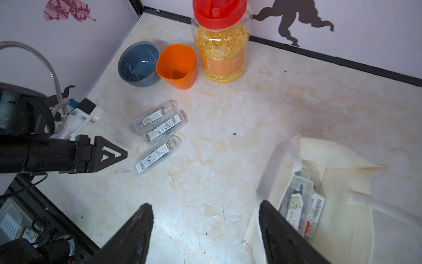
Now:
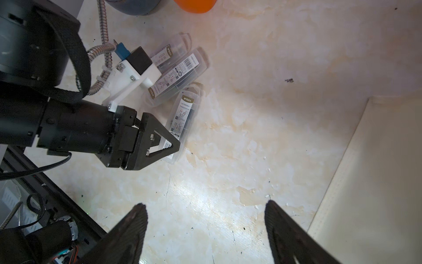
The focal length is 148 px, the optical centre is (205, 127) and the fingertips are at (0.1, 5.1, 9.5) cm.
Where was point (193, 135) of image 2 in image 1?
[175, 167]
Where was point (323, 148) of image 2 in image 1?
[253, 175]
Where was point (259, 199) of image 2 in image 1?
[216, 211]
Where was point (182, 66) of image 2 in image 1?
[170, 121]
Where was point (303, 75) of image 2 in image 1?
[241, 131]
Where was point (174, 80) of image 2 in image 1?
[164, 130]
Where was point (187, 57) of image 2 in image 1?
[173, 116]
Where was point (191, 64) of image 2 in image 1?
[176, 121]
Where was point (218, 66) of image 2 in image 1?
[193, 123]
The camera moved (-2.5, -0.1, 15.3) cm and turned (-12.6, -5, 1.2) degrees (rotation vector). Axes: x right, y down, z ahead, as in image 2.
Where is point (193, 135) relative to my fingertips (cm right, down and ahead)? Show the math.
Same point in image 1: (175, 167)
Lens distortion: small
Corrected for the turn = (175, 167) rotated by (12.6, 5, -1.2) degrees = (190, 134)
Shift in x = 190 - 193 = -3 px, too small to triangulate
Estimated depth ≈ 28.2 cm
Right of the camera = (x - centre x) × depth / focal length = (193 - 205) × 28.2 / 148 = -2.3 cm
Down from the camera = (y - centre y) × depth / focal length = (135 - 127) × 28.2 / 148 = 1.5 cm
Offset = (right, down, depth) - fingertips = (-2.3, 1.5, 28.2) - (0.1, 5.1, 9.5) = (-2.4, -3.6, 18.7) cm
Between the fingers? no
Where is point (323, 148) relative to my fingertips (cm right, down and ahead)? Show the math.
Same point in image 1: (253, 175)
Lens distortion: small
Corrected for the turn = (253, 175) rotated by (12.6, 5, -1.2) degrees = (266, 141)
Shift in x = 266 - 323 = -57 px
Pixels from centre = 266 - 205 = 61 px
Depth = (focal length × move right - pixels from centre × move ahead) / shift = (148 × (-2.5) - 61 × 15.3) / (-57) = (-370 - 933.3) / (-57) = -1303.3 / (-57) = 22.9 cm
Right of the camera ≈ 18.3 cm
Down from the camera ≈ 3.0 cm
Offset = (right, down, depth) - fingertips = (18.3, 3.0, 22.9) - (0.1, 5.1, 9.5) = (18.2, -2.1, 13.4) cm
Between the fingers? no
